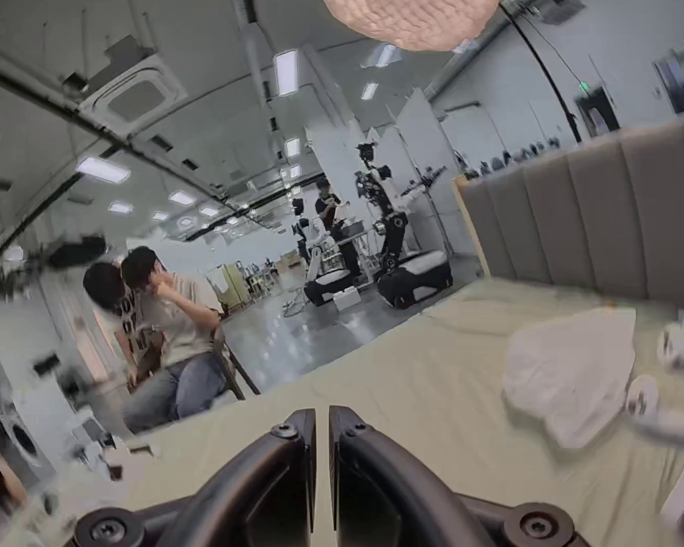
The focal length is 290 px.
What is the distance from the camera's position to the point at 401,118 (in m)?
2.963

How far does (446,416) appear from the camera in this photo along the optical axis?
1.595 ft

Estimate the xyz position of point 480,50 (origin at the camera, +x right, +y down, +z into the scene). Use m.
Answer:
(3.507, -5.516, 5.423)

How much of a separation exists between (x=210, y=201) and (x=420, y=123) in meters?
6.442

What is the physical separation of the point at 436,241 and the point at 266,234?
4.776 m

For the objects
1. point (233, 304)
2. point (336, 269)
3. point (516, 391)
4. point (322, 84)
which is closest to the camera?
point (516, 391)

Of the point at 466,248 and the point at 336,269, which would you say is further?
the point at 336,269

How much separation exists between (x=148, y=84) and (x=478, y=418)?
3.753 m

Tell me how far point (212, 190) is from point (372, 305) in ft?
20.693

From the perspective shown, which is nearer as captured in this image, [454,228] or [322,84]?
[454,228]

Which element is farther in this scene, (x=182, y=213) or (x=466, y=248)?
(x=182, y=213)

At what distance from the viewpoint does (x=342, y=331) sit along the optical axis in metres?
2.770

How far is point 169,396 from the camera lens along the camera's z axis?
1191 millimetres

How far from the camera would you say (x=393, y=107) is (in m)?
7.073

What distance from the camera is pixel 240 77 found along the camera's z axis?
5069 millimetres

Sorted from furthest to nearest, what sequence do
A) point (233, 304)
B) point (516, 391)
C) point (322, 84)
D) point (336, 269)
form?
point (233, 304) > point (322, 84) > point (336, 269) > point (516, 391)

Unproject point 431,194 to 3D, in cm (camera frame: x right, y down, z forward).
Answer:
(106.4, -93.5, 331.0)

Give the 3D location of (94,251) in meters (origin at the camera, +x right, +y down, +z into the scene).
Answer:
(-6.000, -0.603, 5.467)

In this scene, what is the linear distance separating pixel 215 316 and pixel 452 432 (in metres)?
1.310

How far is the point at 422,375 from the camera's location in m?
0.656

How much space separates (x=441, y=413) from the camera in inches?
19.67

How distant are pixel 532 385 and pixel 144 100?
396.2 centimetres

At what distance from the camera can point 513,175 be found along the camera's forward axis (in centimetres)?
70.2
